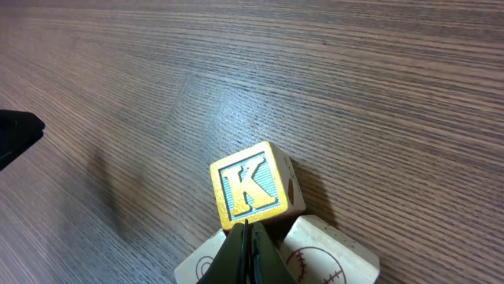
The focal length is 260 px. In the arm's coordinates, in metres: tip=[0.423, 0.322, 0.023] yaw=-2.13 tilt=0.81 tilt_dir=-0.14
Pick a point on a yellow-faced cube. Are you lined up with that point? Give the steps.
Yellow-faced cube: pixel (250, 189)
Spot straight below the gripper: (274, 231)
Gap right in the picture: about 0.000 m
Gap up in the picture: about 0.017 m
Picture right, in the arm's axes = (cos(yaw), sin(yaw)) = (cos(-2.13), sin(-2.13)) = (-0.531, -0.848)
Picture up, in the arm's axes = (-sin(yaw), cos(yaw)) = (0.848, -0.531)
Move = gap right * picture right + gap up * picture up = 0.000 * (-0.531, -0.848) + 0.017 * (0.848, -0.531) = (0.014, -0.009) m
Goal = tip + move = (0.423, 0.322) + (0.014, -0.009) = (0.437, 0.313) m
Length of the move = sqrt(0.014^2 + (-0.009)^2) = 0.017 m
Lined up (within 0.02 m)? 0.017 < 0.02, so yes
